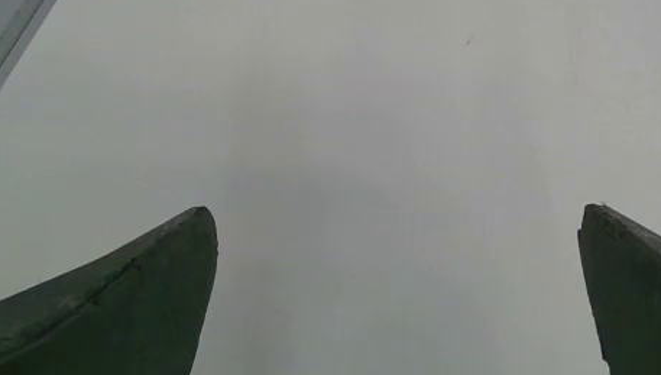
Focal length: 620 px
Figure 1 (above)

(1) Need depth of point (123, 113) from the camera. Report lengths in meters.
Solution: 0.321
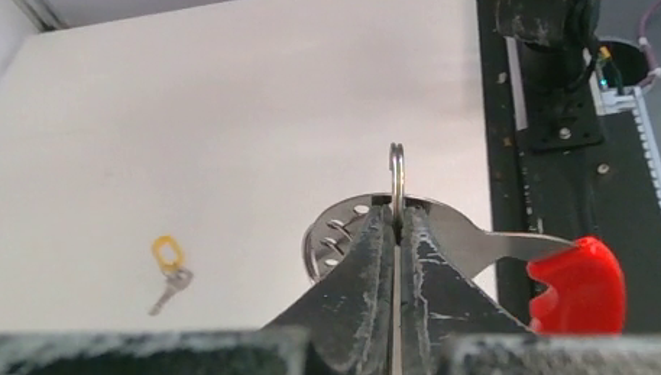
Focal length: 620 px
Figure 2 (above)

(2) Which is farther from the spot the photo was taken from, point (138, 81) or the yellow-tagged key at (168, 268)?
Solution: point (138, 81)
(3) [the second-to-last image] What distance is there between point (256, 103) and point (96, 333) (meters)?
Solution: 0.230
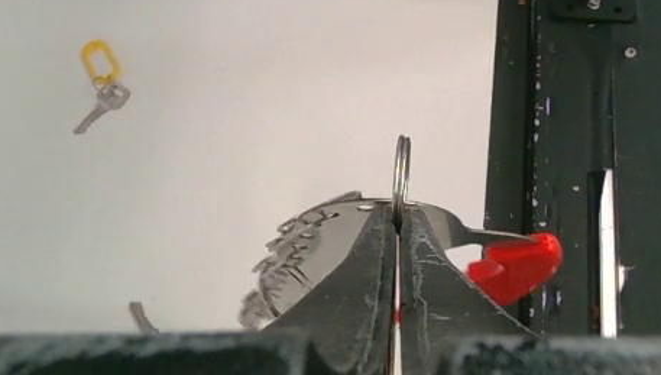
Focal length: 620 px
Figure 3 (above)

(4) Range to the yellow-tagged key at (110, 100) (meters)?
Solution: 0.540
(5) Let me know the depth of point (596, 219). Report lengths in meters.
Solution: 0.436
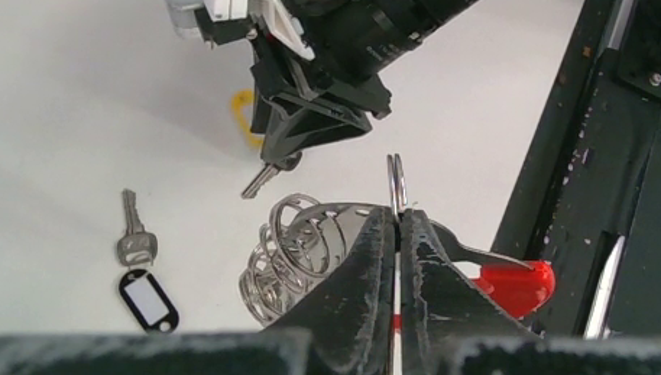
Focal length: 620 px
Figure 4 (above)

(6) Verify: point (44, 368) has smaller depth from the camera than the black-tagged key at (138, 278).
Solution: Yes
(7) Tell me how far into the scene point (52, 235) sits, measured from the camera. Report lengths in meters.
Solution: 0.427
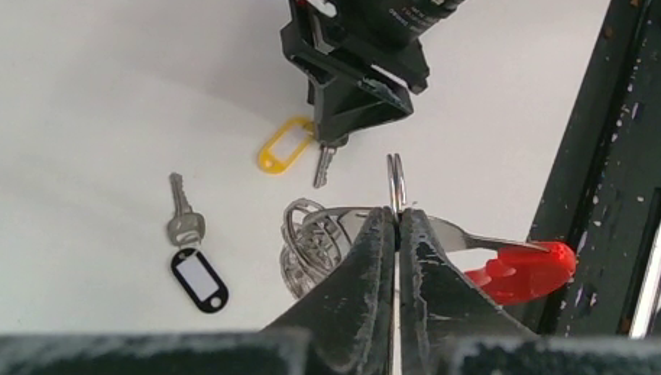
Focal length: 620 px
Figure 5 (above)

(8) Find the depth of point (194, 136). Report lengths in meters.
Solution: 0.463
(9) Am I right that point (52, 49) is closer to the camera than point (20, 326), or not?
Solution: No
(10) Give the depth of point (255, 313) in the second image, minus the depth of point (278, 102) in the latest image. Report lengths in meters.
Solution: 0.134
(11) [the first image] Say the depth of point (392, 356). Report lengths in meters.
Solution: 0.242
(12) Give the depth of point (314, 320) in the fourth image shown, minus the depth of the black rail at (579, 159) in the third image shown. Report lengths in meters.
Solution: -0.369
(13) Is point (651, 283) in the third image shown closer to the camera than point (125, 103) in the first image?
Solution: No
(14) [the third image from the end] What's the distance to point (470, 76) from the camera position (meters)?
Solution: 0.501
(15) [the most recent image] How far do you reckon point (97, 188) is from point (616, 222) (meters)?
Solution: 0.364
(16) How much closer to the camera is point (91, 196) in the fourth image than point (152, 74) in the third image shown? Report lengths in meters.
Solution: 0.106
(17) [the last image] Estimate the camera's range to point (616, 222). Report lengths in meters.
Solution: 0.421
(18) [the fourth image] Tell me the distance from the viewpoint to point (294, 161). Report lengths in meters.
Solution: 0.455
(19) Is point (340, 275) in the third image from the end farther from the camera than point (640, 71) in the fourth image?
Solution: No
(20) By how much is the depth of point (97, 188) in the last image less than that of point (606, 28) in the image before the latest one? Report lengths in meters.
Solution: 0.088
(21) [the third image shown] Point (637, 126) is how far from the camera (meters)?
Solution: 0.454
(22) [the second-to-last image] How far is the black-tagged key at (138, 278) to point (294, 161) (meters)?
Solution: 0.128
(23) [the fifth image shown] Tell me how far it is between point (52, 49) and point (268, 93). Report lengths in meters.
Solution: 0.169
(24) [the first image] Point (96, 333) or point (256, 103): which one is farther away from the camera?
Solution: point (256, 103)
